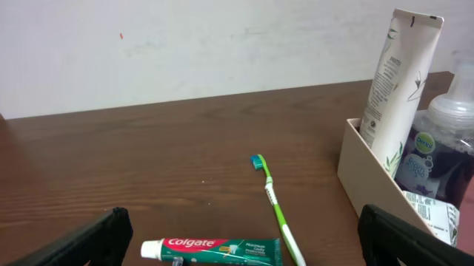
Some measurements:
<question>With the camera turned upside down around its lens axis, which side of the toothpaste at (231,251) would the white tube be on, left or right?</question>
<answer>left</answer>
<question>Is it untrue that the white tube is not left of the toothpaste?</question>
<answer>no</answer>
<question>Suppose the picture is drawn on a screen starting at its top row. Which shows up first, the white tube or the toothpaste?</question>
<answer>the white tube</answer>
